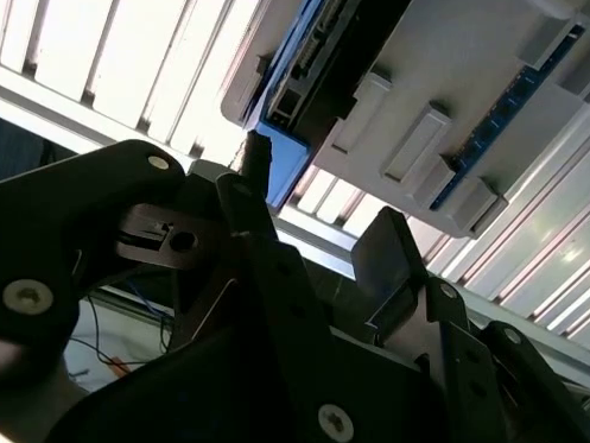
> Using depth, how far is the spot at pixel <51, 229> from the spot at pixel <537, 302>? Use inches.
16.2 in
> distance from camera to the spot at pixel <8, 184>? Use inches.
3.1 in
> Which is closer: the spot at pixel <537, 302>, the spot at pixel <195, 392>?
the spot at pixel <195, 392>
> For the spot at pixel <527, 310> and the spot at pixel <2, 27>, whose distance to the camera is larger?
the spot at pixel <527, 310>
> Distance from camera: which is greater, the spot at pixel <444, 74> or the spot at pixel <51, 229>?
the spot at pixel <444, 74>
